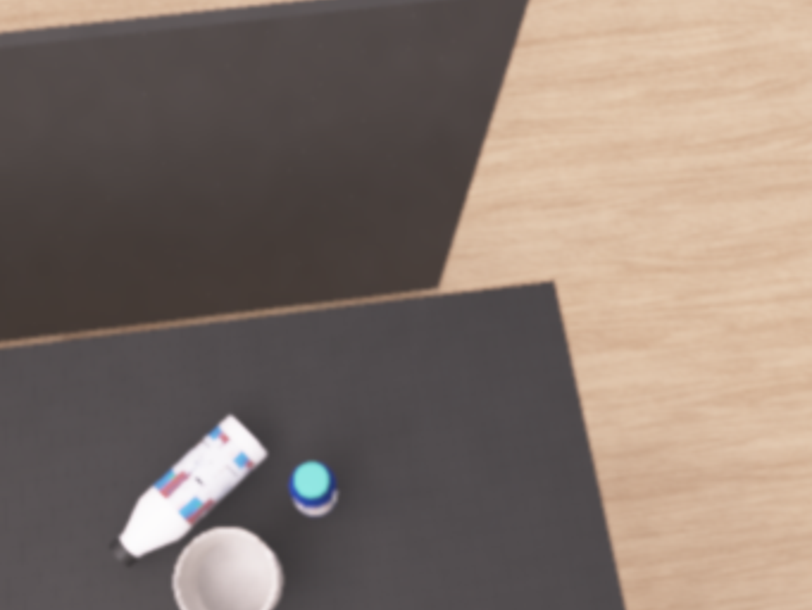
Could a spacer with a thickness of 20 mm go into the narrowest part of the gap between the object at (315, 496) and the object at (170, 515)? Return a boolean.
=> true
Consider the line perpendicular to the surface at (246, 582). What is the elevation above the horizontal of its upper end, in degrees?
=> roughly 90 deg
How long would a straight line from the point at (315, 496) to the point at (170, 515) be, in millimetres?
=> roughly 154 mm
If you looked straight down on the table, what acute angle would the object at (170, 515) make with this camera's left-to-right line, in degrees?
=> roughly 46 deg
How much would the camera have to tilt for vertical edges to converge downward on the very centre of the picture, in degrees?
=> roughly 21 deg
